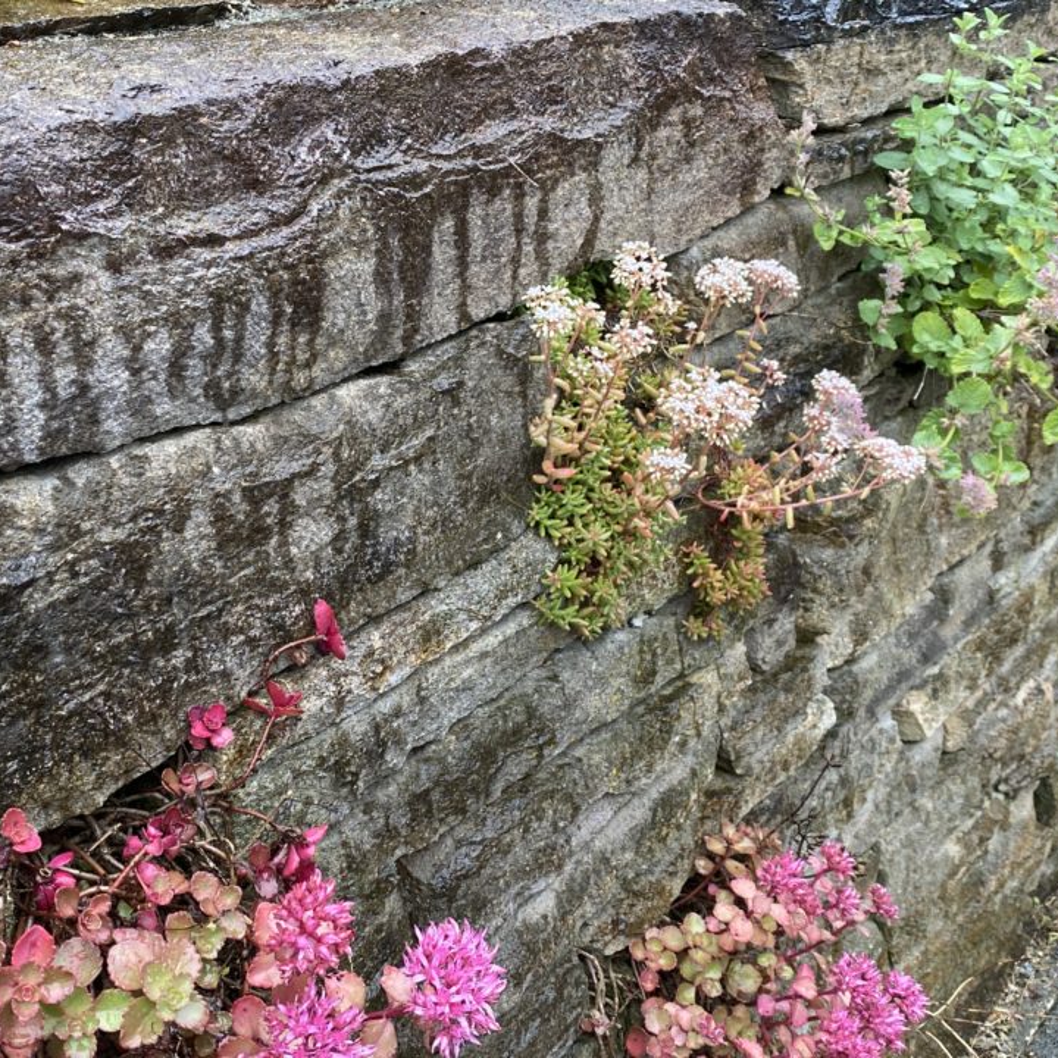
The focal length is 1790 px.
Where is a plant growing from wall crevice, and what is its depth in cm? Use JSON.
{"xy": [681, 443], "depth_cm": 98.2}
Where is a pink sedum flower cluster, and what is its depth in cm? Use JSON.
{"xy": [451, 985], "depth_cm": 83.6}
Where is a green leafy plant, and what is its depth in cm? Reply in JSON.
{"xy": [1029, 274], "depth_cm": 109.3}
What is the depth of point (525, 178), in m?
0.85
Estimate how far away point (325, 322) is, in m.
0.79
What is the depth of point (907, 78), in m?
1.09
